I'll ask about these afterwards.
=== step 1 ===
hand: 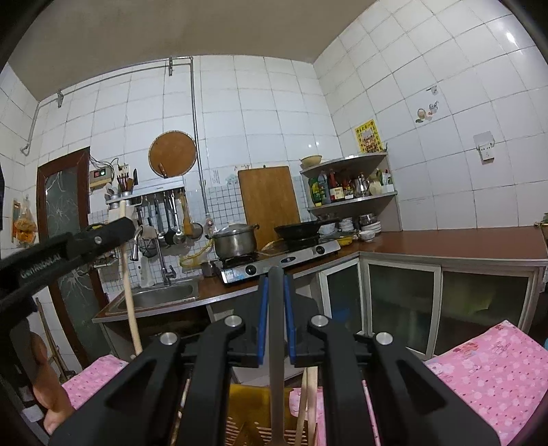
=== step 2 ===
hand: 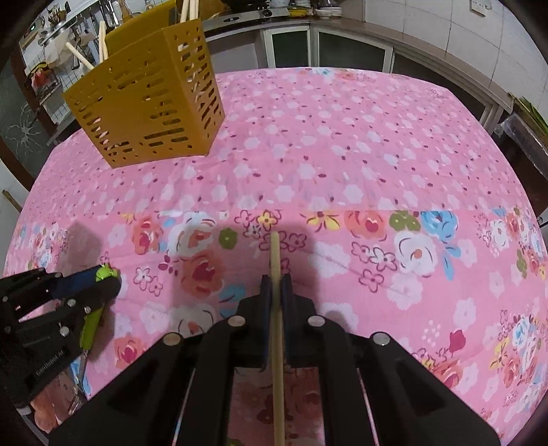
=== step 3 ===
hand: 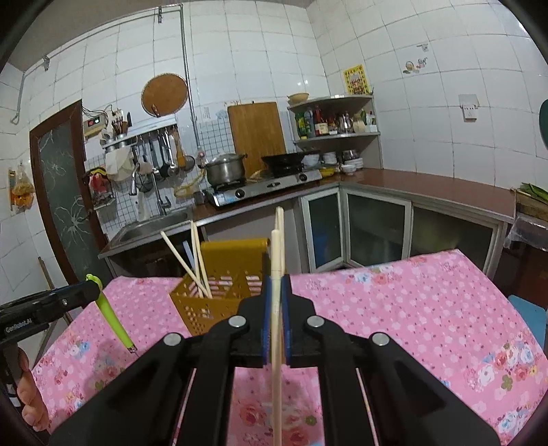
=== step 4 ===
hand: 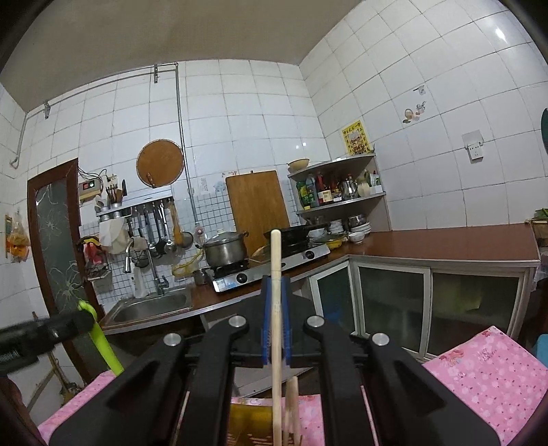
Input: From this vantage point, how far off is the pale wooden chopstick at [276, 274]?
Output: Approximately 0.4 feet.
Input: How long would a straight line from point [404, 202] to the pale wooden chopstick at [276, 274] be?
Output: Roughly 5.2 feet.
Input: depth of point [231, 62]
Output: Close to 5.2 feet.
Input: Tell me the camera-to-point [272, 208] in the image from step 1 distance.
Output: Looks like 5.3 feet.
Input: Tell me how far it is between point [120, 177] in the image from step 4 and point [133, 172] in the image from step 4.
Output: My estimate is 0.4 feet.
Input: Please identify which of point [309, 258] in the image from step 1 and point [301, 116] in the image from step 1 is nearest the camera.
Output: Pretty sure it's point [309, 258] in the image from step 1.
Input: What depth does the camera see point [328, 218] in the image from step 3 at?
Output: 4.5 feet.
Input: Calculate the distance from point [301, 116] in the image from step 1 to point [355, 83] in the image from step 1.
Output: I get 2.1 feet.
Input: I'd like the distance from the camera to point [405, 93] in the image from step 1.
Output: Estimated at 3.6 feet.
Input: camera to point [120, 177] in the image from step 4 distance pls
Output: Its depth is about 3.9 feet.
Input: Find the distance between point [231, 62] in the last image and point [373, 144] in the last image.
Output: About 5.1 feet, straight-line.
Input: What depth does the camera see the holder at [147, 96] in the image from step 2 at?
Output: 0.4 feet from the camera.
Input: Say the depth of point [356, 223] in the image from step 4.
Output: Somewhere near 5.4 feet.
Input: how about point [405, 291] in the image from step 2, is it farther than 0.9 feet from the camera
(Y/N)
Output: N
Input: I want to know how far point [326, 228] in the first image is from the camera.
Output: Roughly 5.2 feet.
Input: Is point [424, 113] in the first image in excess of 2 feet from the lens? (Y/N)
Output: Y
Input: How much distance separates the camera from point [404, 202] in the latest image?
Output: About 4.5 feet from the camera.
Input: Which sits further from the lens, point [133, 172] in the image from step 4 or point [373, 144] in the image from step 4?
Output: Point [373, 144] in the image from step 4.
